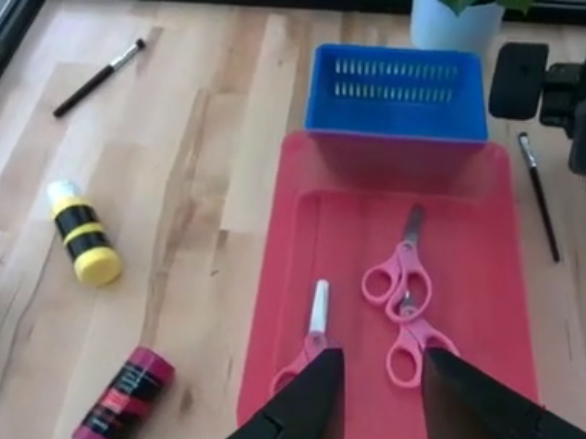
Q: Hey, is the yellow bottle located at x=92, y=253 more than 20 cm away from the gripper's fingertips if you measure in a straight line? Yes or no?
A: yes
Q: Moving left or right — which one takes the gripper away from the pink-handled scissors located at x=401, y=268?
A: left
Q: Moving 50 cm along the pointing direction, do the gripper's fingertips undershoot the pink-handled scissors located at x=401, y=268? Yes or no?
A: no
